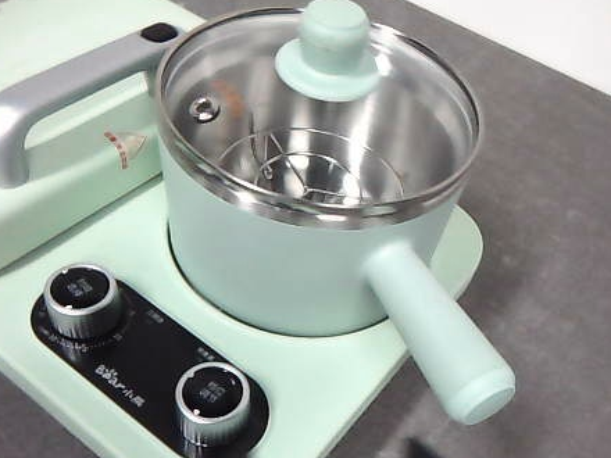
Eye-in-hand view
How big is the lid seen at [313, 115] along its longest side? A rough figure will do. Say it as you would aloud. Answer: Fifteen centimetres.
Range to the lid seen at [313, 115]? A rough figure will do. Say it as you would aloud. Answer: Thirty centimetres.
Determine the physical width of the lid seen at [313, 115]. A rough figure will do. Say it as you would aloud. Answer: Ten centimetres.
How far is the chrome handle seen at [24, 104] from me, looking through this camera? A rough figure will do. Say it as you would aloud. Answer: Thirty centimetres.
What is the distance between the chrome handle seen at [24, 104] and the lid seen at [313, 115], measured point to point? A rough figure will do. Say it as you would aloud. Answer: Fourteen centimetres.
